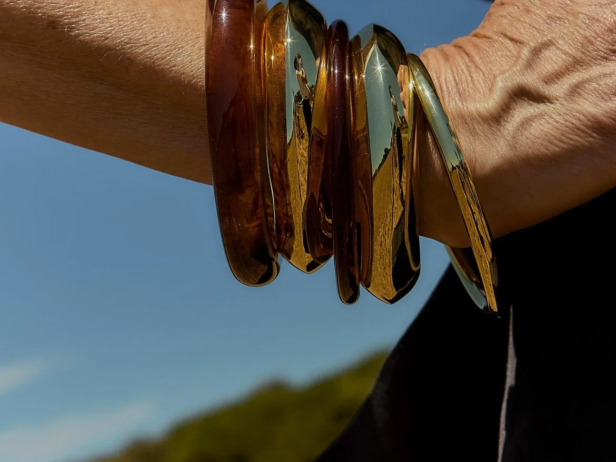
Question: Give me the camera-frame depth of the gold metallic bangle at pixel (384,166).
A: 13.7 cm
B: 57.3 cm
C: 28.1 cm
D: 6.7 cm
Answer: C

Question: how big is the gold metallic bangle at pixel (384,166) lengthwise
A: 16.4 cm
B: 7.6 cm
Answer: B

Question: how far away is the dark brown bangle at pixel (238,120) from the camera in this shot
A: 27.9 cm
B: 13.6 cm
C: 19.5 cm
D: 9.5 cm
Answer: A

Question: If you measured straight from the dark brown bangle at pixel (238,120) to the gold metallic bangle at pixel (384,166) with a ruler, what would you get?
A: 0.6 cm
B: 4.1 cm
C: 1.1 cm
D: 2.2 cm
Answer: B

